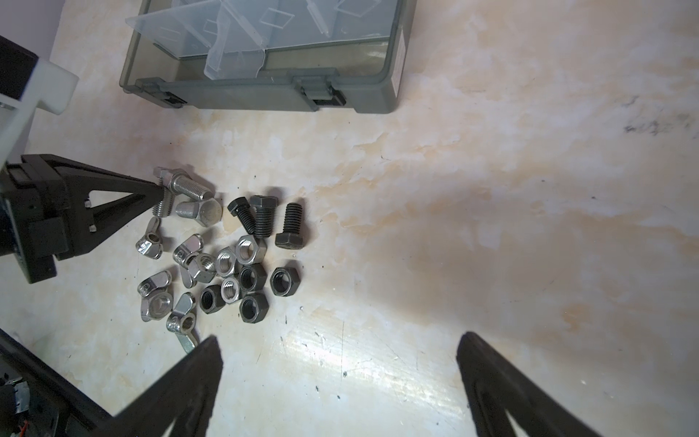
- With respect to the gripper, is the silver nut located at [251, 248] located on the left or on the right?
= left
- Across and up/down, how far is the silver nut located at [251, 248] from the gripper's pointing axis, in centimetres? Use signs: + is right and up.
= (-7.9, -4.4)
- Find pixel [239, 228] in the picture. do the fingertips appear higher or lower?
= Lower
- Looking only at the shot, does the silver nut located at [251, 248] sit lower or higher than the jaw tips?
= Higher
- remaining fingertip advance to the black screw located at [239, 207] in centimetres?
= 13.7
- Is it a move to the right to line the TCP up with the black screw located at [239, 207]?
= No
